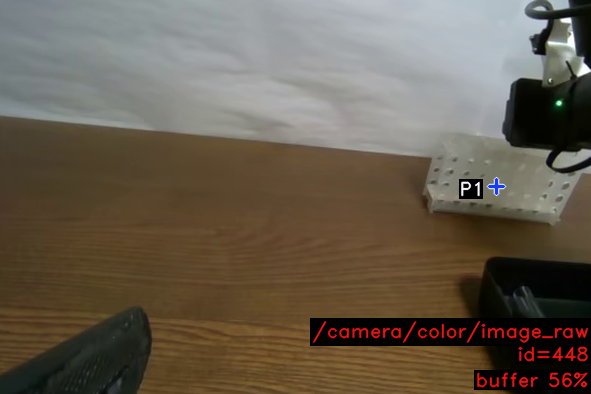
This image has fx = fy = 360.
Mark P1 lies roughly 43 cm from the fingertips.
